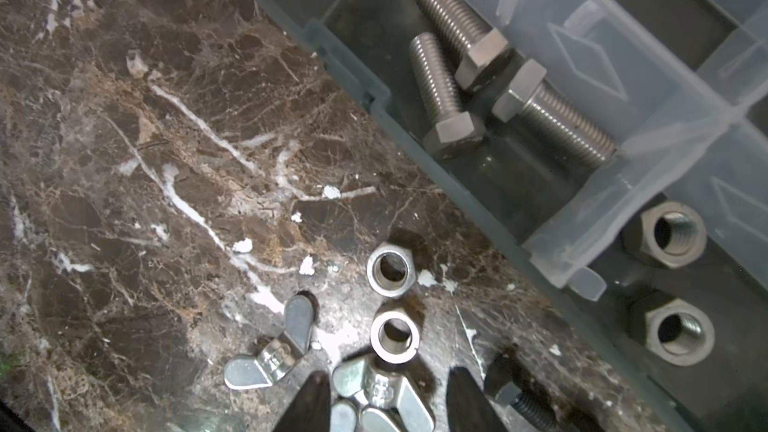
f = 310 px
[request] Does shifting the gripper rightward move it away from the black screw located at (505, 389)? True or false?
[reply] False.
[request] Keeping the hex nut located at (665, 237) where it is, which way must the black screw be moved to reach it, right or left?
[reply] Right.
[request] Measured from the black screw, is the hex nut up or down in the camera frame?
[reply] Up.
